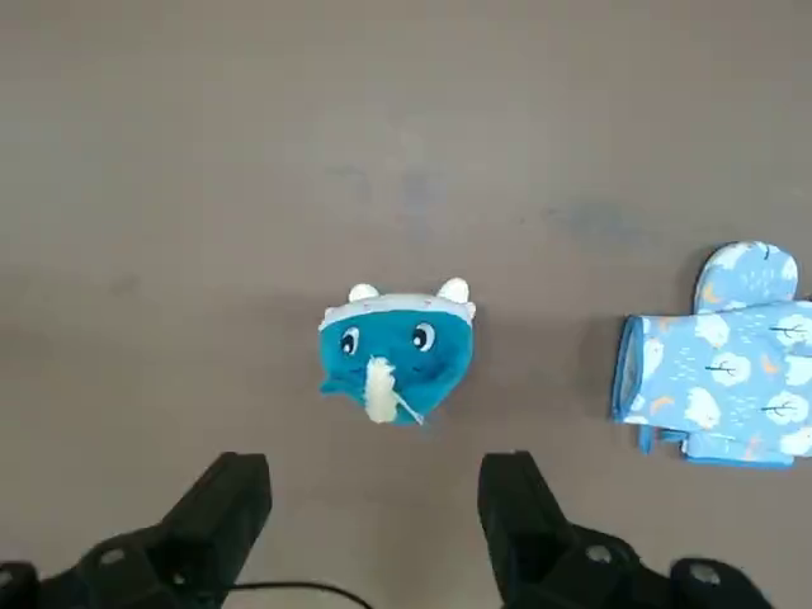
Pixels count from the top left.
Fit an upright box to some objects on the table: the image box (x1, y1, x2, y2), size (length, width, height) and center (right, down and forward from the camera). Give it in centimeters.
1. blue plush toy: [320, 278, 476, 425]; [13.3, 10.7, 19.6]; [-0.5, 3.7, 48.1] cm

